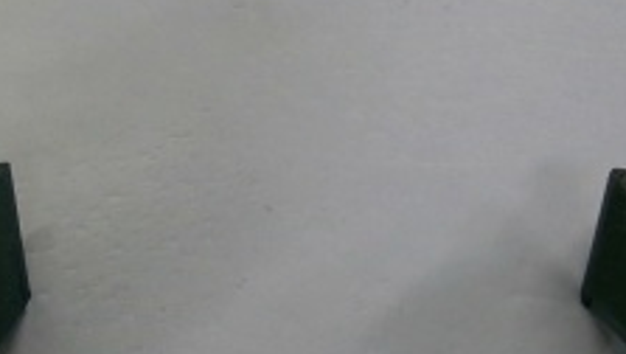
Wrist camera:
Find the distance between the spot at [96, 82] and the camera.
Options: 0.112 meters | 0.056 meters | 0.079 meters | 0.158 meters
0.112 meters
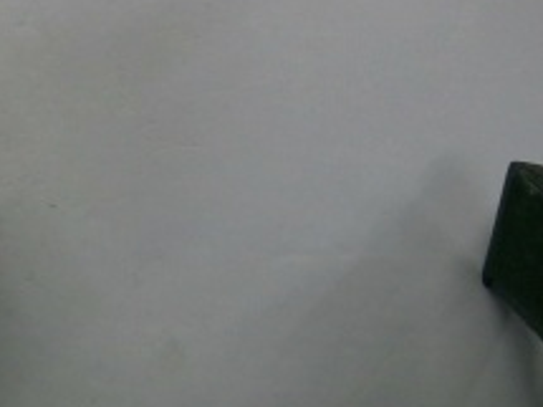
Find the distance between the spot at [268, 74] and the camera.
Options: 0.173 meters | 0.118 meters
0.118 meters
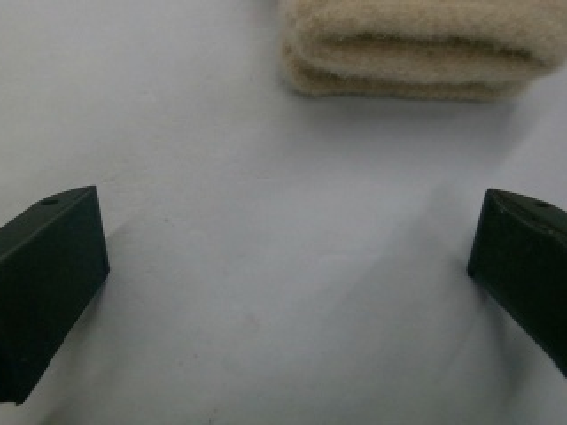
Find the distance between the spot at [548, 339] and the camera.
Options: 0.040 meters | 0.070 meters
0.070 meters
